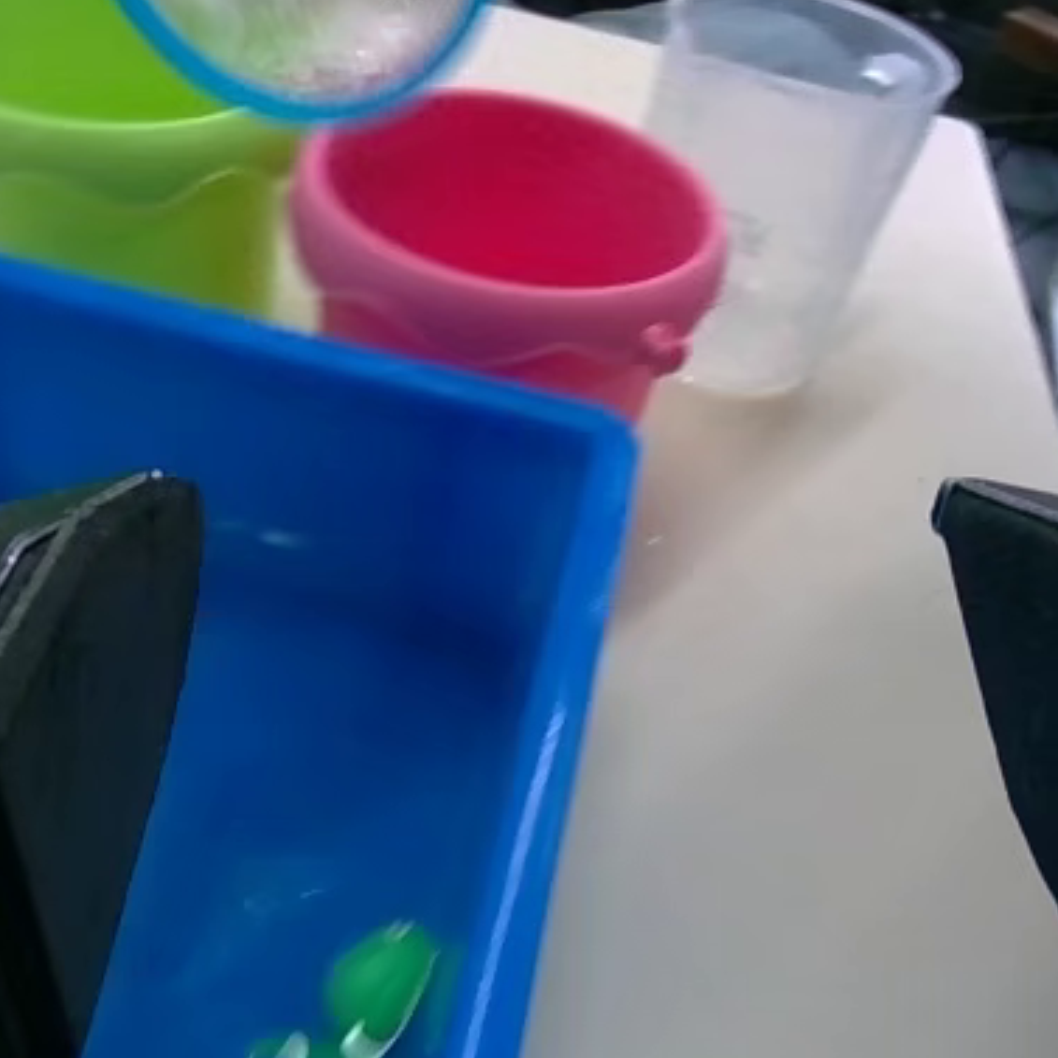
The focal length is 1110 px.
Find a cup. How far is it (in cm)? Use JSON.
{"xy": [798, 91], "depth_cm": 31.5}
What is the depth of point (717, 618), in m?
0.309
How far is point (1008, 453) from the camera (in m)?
0.395
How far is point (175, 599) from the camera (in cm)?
9.2
